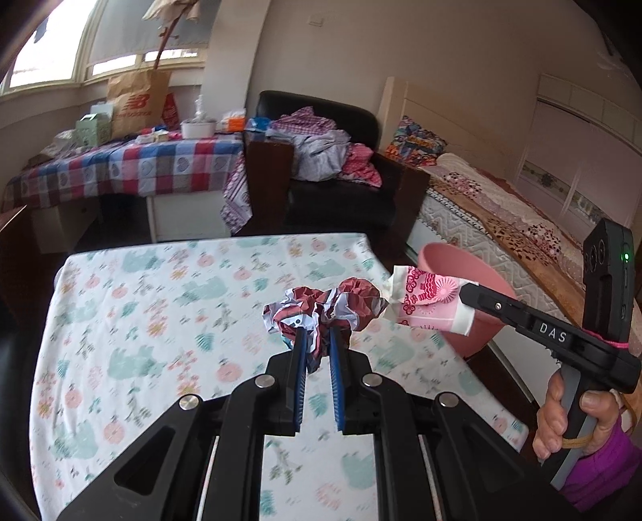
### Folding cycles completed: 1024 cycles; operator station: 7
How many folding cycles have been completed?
1024 cycles

### Compute the depth of the black armchair seen at (341, 200) in camera coordinates.
42.2 in.

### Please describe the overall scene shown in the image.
The image shows a furnished room in which a gripper reaches over a table covered with a patterned cloth. A hand at the right holds a second gripping device, and crumpled wrappers are held out above the table. In the background there are an armchair piled with clothing, a bed, and another table beside the windows.

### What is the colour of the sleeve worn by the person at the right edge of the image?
Purple

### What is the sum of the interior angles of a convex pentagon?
The interior angles of a convex pentagon sum to 540 degrees.

### how far is it the spot seen at (198, 128) to the floral cloth seen at (140, 320)
39.0 in.

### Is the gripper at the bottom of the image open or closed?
Slightly open

